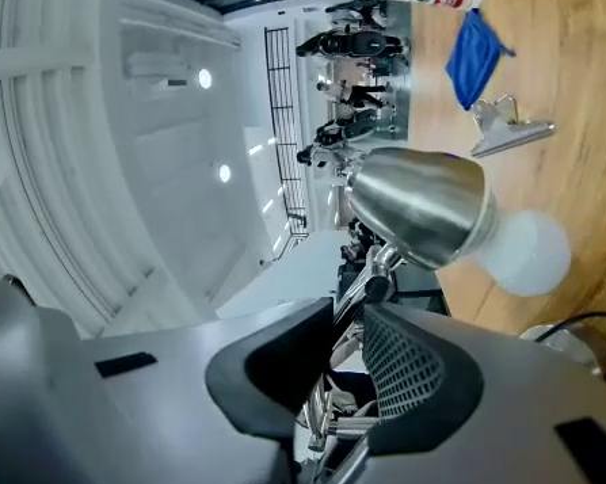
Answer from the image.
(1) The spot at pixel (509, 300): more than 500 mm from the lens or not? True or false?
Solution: false
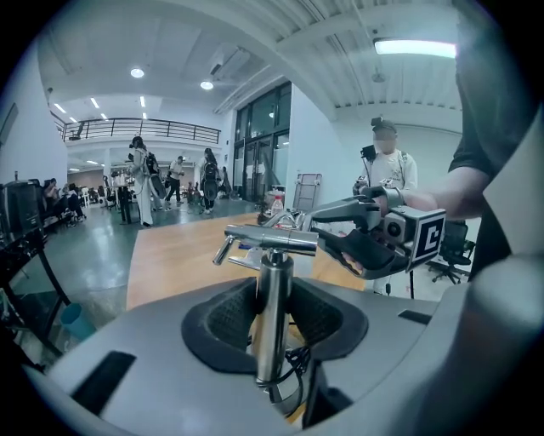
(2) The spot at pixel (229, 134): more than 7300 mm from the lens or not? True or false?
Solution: false
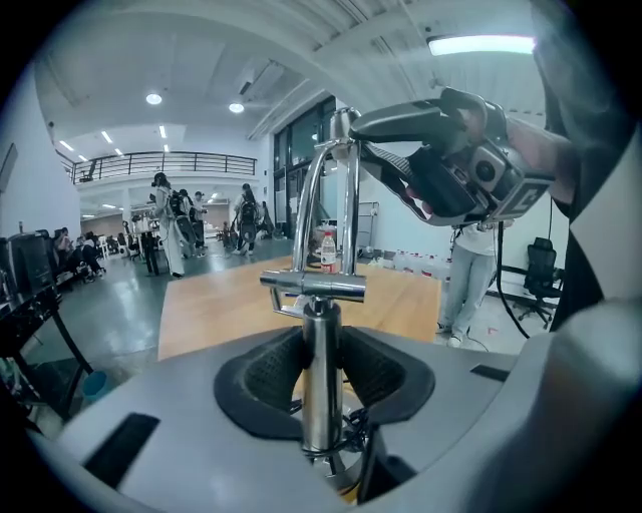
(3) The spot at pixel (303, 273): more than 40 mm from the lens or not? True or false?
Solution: true
